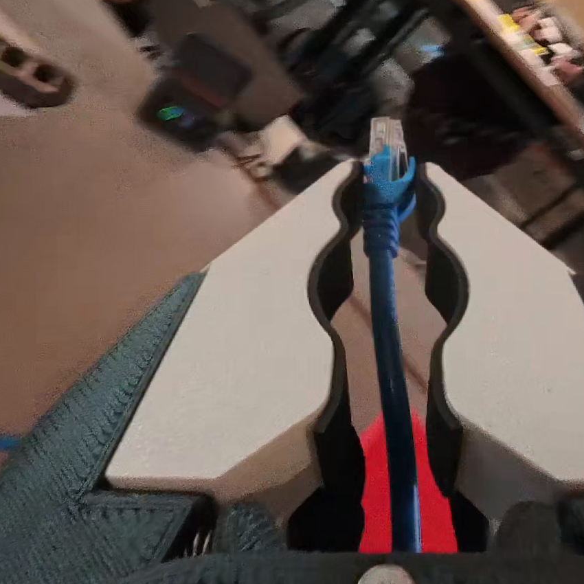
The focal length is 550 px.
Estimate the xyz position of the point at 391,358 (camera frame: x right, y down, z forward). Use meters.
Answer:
(0.024, 0.014, 0.127)

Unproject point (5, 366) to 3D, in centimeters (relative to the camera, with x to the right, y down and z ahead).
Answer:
(-16.0, 3.8, 36.9)

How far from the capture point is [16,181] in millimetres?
444

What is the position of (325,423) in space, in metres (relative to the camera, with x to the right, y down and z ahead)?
(0.005, 0.016, 0.074)

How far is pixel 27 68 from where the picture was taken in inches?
12.66

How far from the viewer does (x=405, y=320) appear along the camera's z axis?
67.1cm

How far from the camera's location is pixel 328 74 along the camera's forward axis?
214.9 centimetres

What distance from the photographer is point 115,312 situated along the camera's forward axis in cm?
43.3

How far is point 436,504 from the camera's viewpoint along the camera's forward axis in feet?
1.318

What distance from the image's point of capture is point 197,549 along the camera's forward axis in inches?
2.69

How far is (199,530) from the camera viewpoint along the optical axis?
69mm

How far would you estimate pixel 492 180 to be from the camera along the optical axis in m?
3.825
